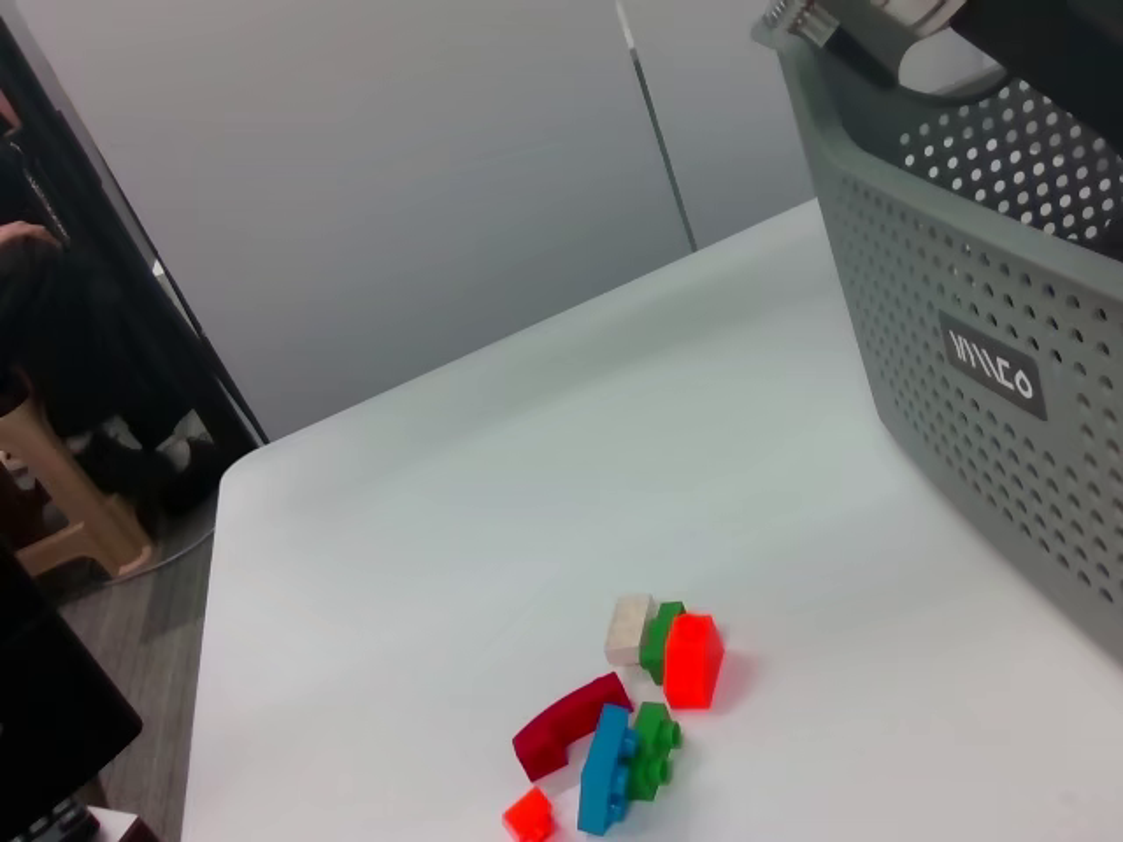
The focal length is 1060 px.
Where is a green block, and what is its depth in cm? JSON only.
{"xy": [653, 649], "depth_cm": 41.7}
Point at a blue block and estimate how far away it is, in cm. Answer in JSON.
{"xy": [602, 807], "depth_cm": 35.8}
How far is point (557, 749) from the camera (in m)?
0.40
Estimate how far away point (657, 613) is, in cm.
44.7
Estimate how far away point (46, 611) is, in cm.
65.8
